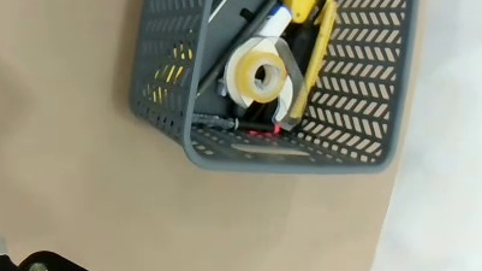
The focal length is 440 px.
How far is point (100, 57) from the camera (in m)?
0.366
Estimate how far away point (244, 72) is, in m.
0.374
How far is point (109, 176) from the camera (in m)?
0.380
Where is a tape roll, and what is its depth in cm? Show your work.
Position in the image: (261, 71)
Edge pixels: (235, 68), (283, 83)
Apparent span = sqrt((283 - 235)^2 + (83 - 68)^2) = 50 px
Actual span: about 4.6 cm
Distance = focal length * actual span / apparent span = 440 * 4.6 / 50 = 40.5 cm
